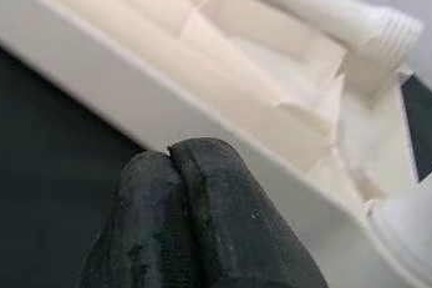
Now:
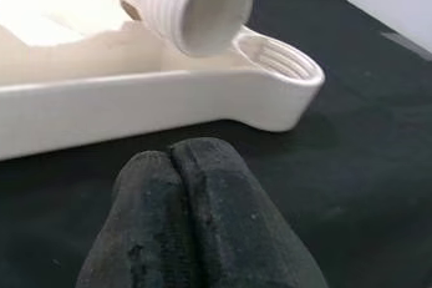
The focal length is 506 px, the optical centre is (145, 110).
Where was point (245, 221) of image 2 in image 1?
on the gripper
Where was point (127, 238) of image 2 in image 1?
on the gripper
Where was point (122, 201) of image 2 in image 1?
on the gripper
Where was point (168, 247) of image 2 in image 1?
on the gripper
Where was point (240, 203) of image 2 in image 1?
on the gripper
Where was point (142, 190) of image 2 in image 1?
on the gripper
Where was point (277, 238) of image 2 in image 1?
on the gripper
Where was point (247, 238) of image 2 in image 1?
on the gripper
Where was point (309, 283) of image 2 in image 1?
on the gripper
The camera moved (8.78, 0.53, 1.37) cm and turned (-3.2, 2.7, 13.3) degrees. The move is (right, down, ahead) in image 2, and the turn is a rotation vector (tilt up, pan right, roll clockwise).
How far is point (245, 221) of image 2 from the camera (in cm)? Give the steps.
Same point in image 1: it moves with the camera, so can't triangulate
Depth by eye ≈ 6.8 cm
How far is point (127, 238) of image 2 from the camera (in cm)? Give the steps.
Same point in image 1: it moves with the camera, so can't triangulate
Depth by eye ≈ 6.7 cm
